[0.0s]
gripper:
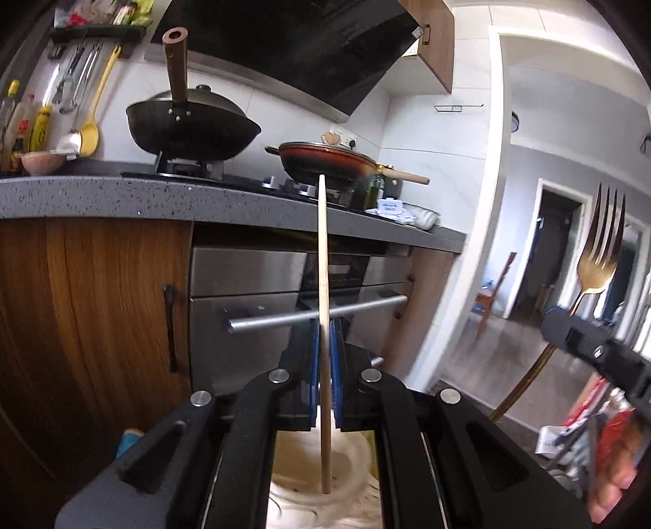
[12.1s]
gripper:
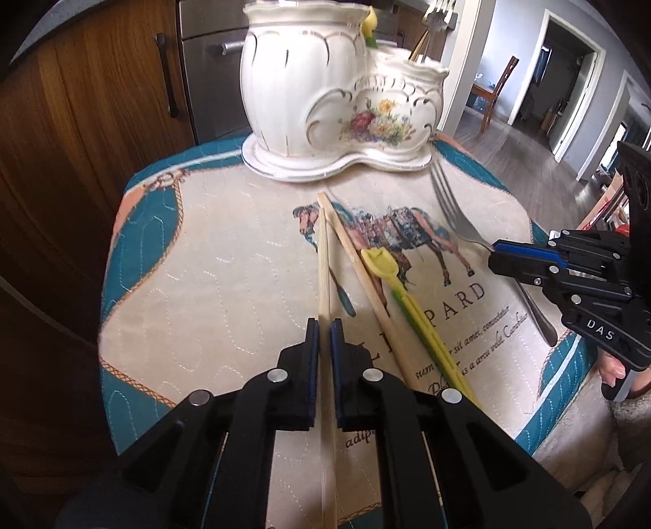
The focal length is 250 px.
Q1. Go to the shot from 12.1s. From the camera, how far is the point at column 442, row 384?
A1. ~0.13 m

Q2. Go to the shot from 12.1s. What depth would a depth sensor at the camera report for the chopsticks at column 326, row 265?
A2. ~0.16 m

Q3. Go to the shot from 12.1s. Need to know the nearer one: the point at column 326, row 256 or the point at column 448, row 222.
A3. The point at column 326, row 256

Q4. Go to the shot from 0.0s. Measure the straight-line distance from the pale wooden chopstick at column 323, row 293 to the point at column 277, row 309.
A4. ~0.33 m

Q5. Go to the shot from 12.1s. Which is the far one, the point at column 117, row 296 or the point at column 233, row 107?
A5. The point at column 233, row 107

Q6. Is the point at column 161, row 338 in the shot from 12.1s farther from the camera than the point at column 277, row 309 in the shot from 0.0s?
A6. No

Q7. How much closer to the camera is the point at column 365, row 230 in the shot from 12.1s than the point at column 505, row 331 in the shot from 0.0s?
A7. 2.16 m

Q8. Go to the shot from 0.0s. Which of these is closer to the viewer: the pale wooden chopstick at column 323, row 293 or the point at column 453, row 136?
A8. The pale wooden chopstick at column 323, row 293

